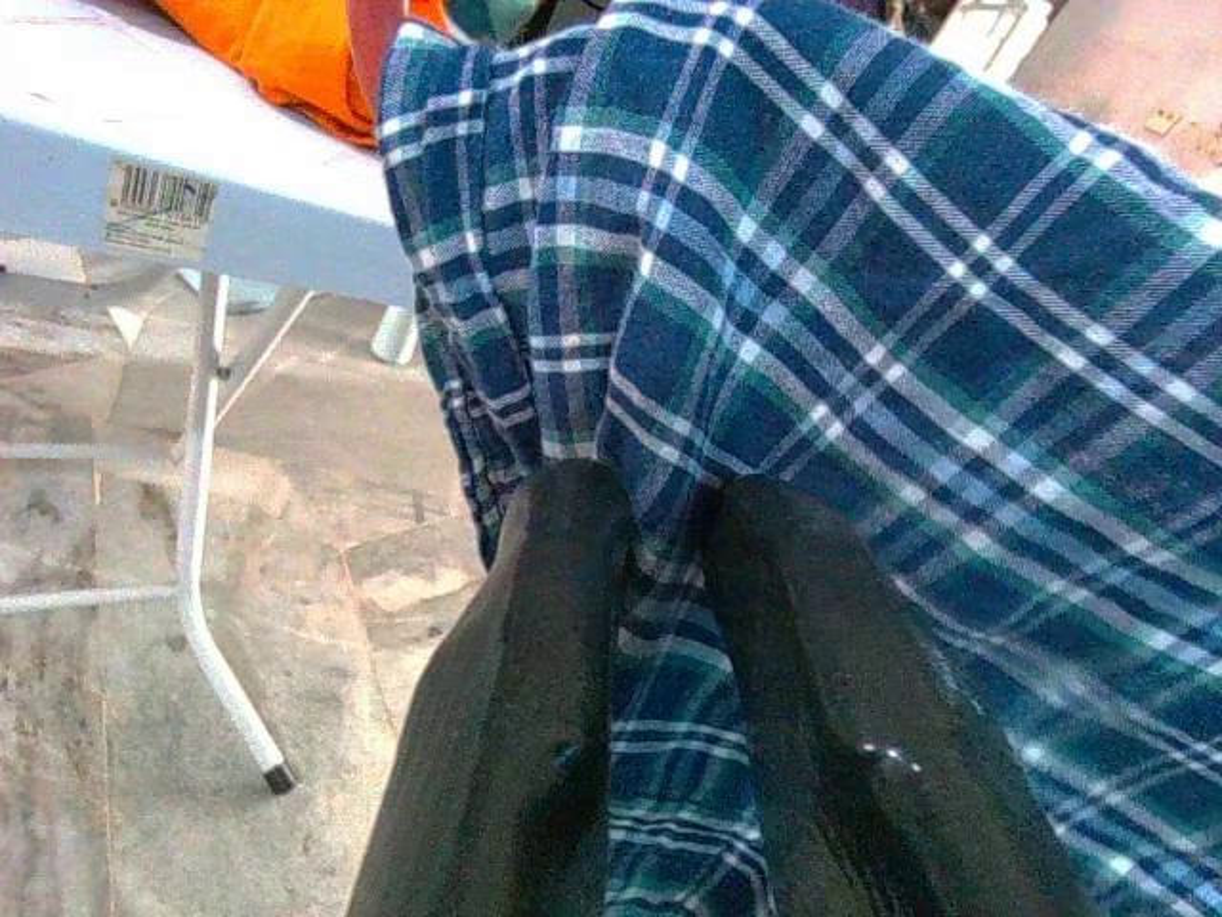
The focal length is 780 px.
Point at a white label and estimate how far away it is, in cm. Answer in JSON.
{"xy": [159, 209], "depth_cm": 29.4}
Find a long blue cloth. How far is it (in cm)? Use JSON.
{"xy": [722, 239], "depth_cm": 9.4}
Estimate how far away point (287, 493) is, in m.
1.18
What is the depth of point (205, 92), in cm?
35.0
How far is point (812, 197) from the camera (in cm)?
9.4
